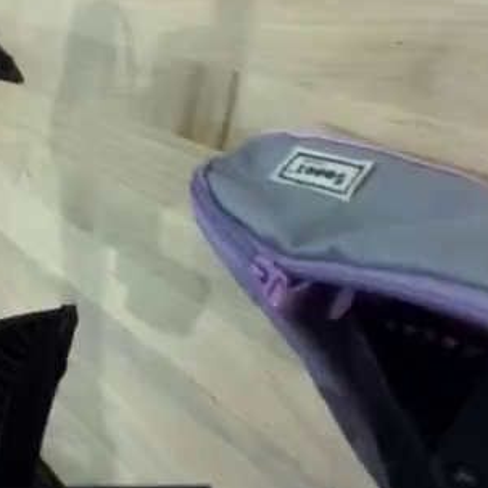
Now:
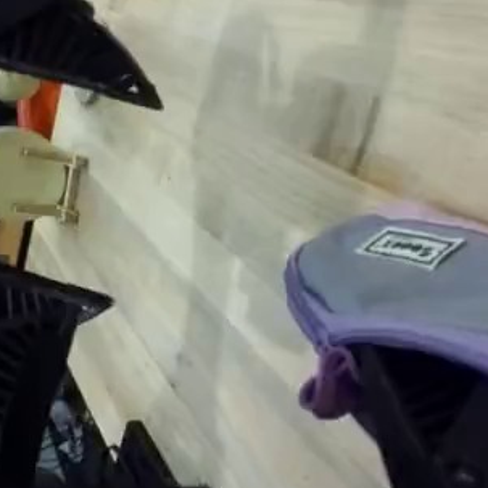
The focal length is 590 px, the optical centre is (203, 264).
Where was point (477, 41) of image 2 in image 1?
[322, 13]
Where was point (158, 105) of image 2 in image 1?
[18, 78]
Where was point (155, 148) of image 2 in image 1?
[10, 146]
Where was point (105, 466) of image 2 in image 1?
out of view
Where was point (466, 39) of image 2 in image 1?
[312, 12]
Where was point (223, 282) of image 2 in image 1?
[97, 274]
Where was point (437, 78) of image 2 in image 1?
[289, 50]
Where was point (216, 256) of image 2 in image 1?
[88, 249]
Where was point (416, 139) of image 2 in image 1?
[275, 109]
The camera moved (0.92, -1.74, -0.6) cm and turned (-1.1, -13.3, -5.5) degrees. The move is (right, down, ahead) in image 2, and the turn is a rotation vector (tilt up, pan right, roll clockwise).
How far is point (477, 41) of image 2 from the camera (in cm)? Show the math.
Match in image 1: (322, 13)
Lens distortion: small
With the camera's turn undone = (322, 13) rotated by (1.1, 13.3, 5.5) degrees = (503, -2)
Disparity in y = -2 - 41 = -43 px
Pixels from centre = -2 - 264 = -266 px
Depth = (focal length * move down - pixels from centre * move ahead) / disparity = (590 * (-1.74) - (-266) * (-0.6)) / (-43) = (-1026.6 - 159.6) / (-43) = -1186.2 / (-43) = 27.6 cm
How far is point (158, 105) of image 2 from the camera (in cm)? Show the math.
Match in image 1: (18, 78)
Lens distortion: small
With the camera's turn undone = (18, 78) rotated by (1.1, 13.3, 5.5) degrees = (178, 63)
Disparity in y = 63 - 105 = -42 px
Pixels from centre = 63 - 264 = -201 px
Depth = (focal length * move down - pixels from centre * move ahead) / disparity = (590 * (-1.74) - (-201) * (-0.6)) / (-42) = (-1026.6 - 120.6) / (-42) = -1147.2 / (-42) = 27.3 cm
